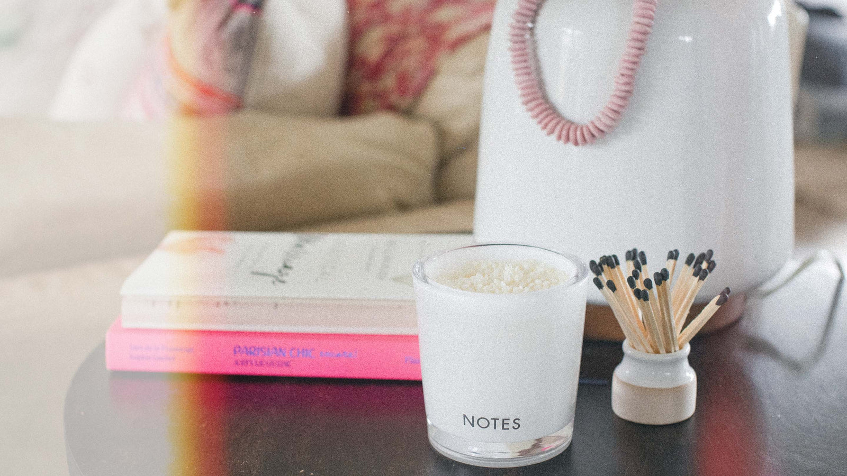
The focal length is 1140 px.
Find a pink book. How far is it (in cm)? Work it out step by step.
Position in the image: (263, 354)
Opposite edges: (106, 349), (419, 359)
Size in the image = √((419 - 106)² + (359 - 349)²) = 313 px
Real size ≈ 16.7 cm
Distance from the camera = focal length × real size / size in the image = 1140 × 16.7 / 313 = 60.8 cm
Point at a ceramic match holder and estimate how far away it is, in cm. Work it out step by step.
Position in the image: (654, 386)
Opposite edges: (612, 387), (696, 386)
Size in the image = √((696 - 612)² + (387 - 386)²) = 84 px
Real size ≈ 4.1 cm
Distance from the camera = focal length × real size / size in the image = 1140 × 4.1 / 84 = 55.6 cm
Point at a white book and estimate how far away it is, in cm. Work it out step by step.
Position in the image: (280, 282)
Opposite edges: (123, 287), (471, 241)
Size in the image = √((471 - 123)² + (287 - 241)²) = 351 px
Real size ≈ 19.0 cm
Distance from the camera = focal length × real size / size in the image = 1140 × 19.0 / 351 = 61.7 cm
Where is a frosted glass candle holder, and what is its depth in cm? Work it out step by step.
Position in the image: (501, 359)
Opposite edges: (499, 244), (501, 466)
Size in the image = √((501 - 499)² + (466 - 244)²) = 222 px
Real size ≈ 9.9 cm
Distance from the camera = focal length × real size / size in the image = 1140 × 9.9 / 222 = 50.8 cm
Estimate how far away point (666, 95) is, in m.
0.56
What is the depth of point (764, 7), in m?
0.58
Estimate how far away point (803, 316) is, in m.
0.69
